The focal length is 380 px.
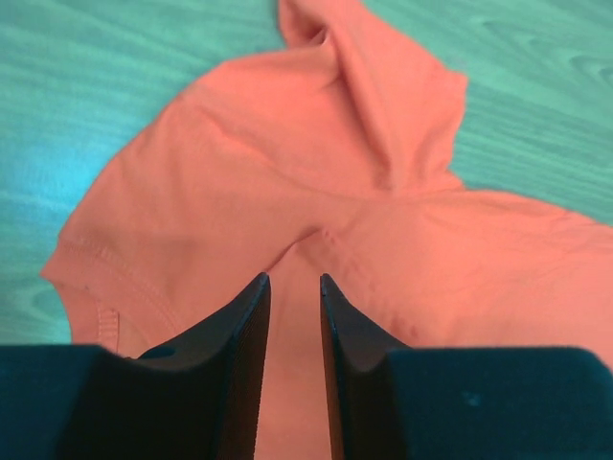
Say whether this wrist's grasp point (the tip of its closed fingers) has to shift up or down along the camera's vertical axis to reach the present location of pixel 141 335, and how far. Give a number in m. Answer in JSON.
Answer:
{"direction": "down", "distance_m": 0.042}

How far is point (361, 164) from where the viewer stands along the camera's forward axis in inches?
10.19

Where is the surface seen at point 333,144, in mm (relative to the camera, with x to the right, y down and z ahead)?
(17, -61, 252)

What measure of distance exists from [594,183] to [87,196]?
39.6cm

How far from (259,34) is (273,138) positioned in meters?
0.07

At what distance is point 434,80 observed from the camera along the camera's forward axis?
0.27 m

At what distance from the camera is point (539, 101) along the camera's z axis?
0.30 metres

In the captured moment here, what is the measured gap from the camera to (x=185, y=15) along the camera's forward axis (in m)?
0.22

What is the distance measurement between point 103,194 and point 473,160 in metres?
0.26

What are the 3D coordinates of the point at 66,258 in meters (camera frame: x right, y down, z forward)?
(-0.137, 0.013, 0.210)

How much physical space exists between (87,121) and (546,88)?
33.7 cm

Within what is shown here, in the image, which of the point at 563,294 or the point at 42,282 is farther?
the point at 563,294

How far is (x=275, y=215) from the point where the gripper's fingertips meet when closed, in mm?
101

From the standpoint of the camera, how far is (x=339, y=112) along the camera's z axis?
251 mm

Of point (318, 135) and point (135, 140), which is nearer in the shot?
point (135, 140)

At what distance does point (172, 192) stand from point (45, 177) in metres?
0.07

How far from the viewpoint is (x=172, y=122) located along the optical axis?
221 mm

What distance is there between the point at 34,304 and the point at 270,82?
0.19 metres

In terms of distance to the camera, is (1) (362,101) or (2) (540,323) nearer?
(1) (362,101)

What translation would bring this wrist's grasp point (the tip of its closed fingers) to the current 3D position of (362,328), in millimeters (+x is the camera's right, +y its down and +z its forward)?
(19, 4, -59)

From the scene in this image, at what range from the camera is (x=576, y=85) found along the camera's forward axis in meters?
0.31

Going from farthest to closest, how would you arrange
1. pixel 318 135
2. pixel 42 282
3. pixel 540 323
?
pixel 540 323
pixel 318 135
pixel 42 282

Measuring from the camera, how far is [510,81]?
293 millimetres

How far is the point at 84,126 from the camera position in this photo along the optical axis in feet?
0.68

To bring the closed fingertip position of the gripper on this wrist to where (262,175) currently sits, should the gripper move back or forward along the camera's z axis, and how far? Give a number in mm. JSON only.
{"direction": "forward", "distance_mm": 91}

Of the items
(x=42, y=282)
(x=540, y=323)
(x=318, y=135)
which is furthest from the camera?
(x=540, y=323)

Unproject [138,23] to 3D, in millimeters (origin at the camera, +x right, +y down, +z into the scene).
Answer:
(-98, -121, 212)
